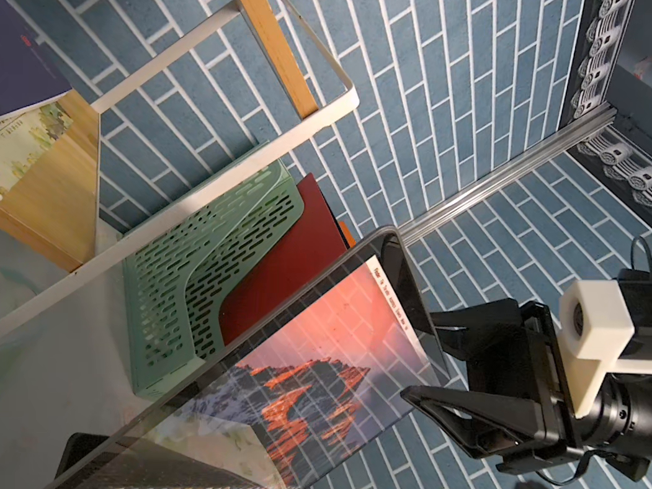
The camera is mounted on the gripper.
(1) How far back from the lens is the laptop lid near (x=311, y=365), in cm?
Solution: 23.6
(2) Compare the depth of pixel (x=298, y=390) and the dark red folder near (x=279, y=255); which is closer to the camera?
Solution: pixel (x=298, y=390)
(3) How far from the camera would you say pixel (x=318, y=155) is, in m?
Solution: 0.724
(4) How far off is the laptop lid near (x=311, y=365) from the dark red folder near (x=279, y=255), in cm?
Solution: 37.9
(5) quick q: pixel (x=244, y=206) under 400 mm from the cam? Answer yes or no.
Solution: no
